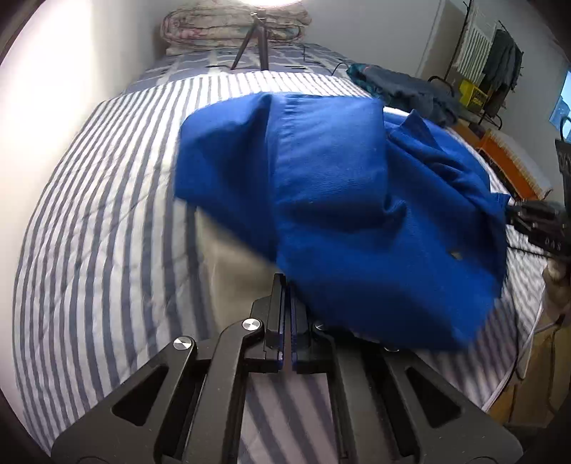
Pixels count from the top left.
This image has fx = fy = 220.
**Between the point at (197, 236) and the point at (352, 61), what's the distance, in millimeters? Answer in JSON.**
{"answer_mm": 1160}

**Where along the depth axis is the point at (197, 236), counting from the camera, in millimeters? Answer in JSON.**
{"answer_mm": 157}

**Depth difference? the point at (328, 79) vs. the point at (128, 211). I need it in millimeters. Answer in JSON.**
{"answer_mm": 291}

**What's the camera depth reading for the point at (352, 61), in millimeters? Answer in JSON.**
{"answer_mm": 843}

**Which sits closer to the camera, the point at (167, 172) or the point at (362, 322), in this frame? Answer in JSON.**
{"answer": "point at (362, 322)"}

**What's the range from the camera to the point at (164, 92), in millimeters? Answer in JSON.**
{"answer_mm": 340}

